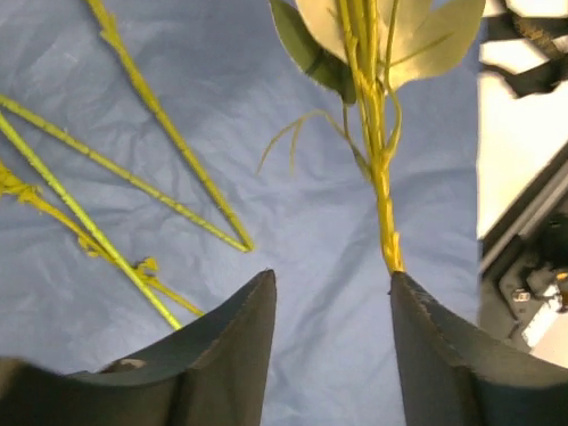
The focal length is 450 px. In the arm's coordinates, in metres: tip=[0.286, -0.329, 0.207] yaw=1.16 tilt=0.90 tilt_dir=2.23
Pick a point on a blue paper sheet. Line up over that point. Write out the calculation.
Blue paper sheet: at (52, 306)
Spot straight below the gripper: (193, 222)
Offset right in the image ≈ -0.088 m
Offset up in the image ≈ -0.048 m
Image right, in the arm's axes = (cos(yaw), sin(yaw)) = (cos(1.16), sin(1.16)) = (0.399, 0.917)
Image up, in the arm's axes = (-sin(yaw), cos(yaw)) = (-0.917, 0.399)
Move = offset right * image right + offset up * image up = -0.088 * (0.399, 0.917) + (-0.048) * (-0.917, 0.399) = (0.009, -0.100) m
New position = tip + move = (0.286, -0.329) + (0.009, -0.100) = (0.295, -0.429) m
Distance to move = sqrt(0.009^2 + (-0.100)^2) = 0.100 m
Lined up before the move (within 0.02 m)? 0.100 >= 0.02, so no
